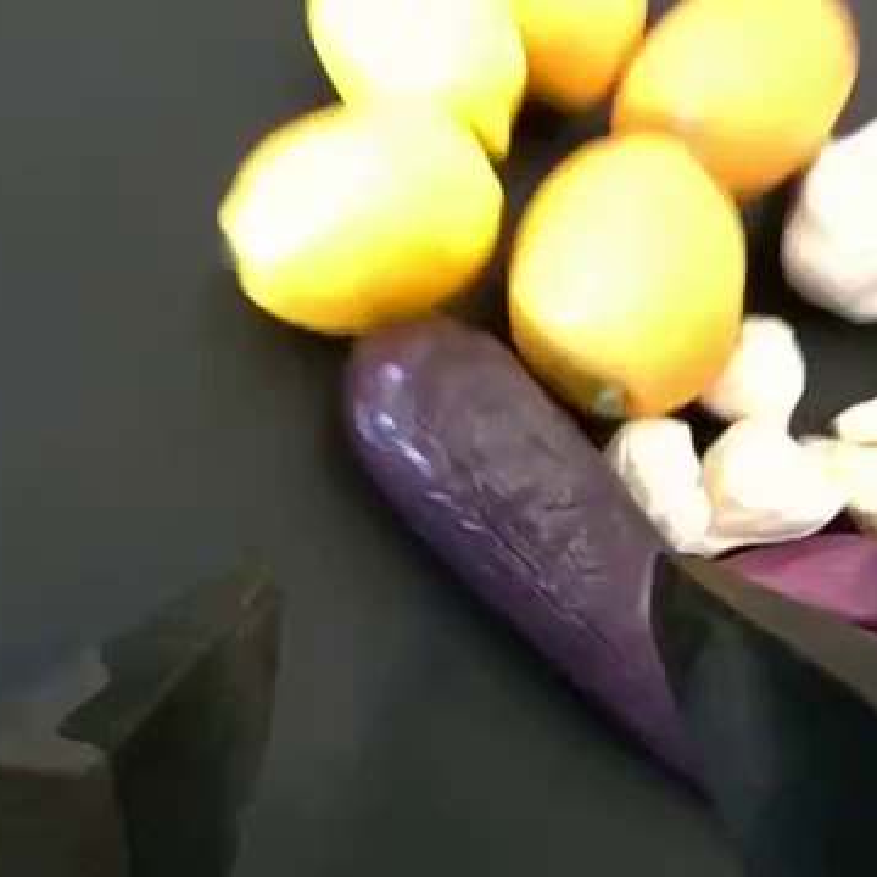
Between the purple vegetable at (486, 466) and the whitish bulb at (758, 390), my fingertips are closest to the purple vegetable.
